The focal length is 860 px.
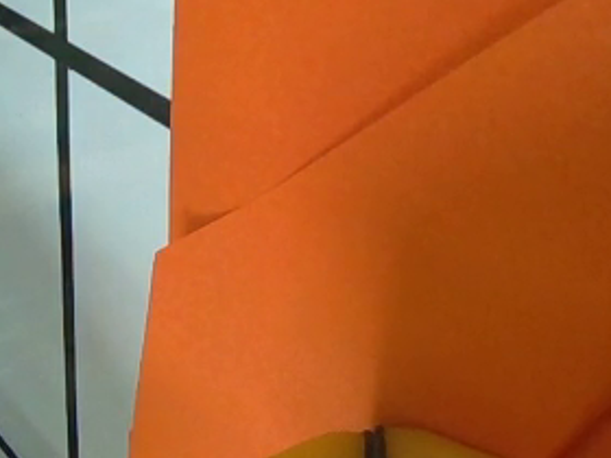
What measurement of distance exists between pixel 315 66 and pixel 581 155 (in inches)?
1.22

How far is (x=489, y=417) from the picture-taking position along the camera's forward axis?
0.266 feet

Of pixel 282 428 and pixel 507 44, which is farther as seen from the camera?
pixel 282 428

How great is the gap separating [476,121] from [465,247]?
0.039ft

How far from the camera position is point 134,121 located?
0.390 feet

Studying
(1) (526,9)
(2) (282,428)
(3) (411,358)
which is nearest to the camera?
(1) (526,9)

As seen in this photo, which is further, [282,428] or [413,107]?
[282,428]

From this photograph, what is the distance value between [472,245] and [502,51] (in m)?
0.018

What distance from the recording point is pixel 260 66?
0.304 ft

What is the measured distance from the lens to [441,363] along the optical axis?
84 mm

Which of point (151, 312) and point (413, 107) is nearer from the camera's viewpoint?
point (413, 107)

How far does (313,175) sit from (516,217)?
0.025m

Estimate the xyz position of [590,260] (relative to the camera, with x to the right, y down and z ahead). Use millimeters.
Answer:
(23, 3, 68)

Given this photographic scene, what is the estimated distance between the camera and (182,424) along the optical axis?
0.415 ft

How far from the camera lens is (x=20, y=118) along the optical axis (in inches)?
5.75

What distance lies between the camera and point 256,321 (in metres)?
0.105

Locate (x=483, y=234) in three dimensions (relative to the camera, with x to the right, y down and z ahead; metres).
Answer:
(0.016, 0.000, 0.075)

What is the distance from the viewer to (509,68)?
6.8 cm

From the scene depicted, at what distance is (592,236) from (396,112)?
2.2 centimetres

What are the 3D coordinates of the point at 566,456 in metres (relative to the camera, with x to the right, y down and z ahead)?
(0.023, 0.020, 0.077)

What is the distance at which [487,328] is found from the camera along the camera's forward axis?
0.078m

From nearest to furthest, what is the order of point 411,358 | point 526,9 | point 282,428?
1. point 526,9
2. point 411,358
3. point 282,428

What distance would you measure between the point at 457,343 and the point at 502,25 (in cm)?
3.0
